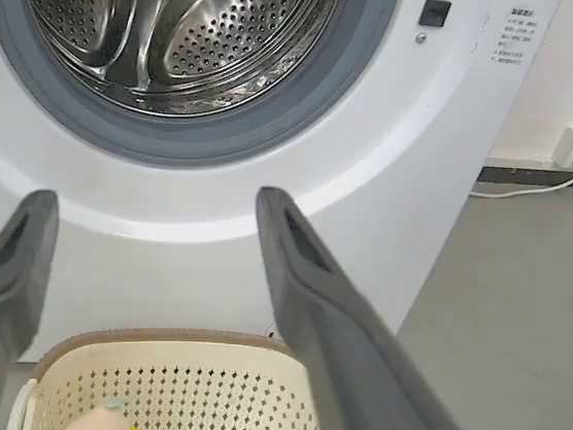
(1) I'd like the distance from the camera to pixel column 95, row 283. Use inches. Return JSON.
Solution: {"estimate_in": 20}
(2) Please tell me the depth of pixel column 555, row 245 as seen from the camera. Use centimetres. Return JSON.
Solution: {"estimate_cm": 112}
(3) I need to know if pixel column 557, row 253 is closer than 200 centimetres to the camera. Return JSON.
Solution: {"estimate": true}
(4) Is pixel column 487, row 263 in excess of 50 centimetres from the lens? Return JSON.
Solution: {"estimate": true}
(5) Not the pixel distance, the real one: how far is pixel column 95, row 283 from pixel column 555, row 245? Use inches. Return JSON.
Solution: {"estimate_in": 37}
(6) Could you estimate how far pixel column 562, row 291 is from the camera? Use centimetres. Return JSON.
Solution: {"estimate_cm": 101}
